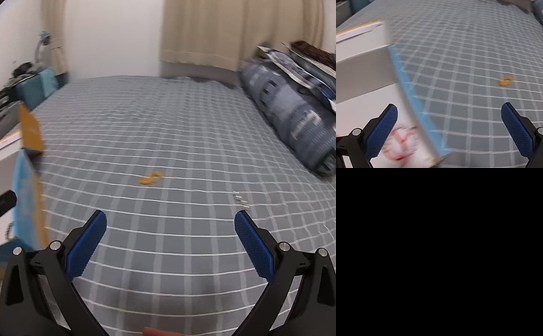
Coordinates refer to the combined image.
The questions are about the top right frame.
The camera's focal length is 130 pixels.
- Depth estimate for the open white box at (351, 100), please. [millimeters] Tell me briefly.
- The z-distance from the camera to the open white box at (351, 100) is 284 millimeters.
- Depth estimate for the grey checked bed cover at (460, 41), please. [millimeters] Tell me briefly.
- The z-distance from the camera to the grey checked bed cover at (460, 41) is 509 millimeters.
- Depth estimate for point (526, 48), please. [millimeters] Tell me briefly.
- The z-distance from the camera to point (526, 48) is 525 millimeters.
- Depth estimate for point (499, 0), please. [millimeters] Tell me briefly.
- The z-distance from the camera to point (499, 0) is 880 millimeters.
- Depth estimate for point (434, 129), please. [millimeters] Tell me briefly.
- The z-distance from the camera to point (434, 129) is 266 millimeters.
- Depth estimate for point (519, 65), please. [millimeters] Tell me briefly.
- The z-distance from the camera to point (519, 65) is 426 millimeters.
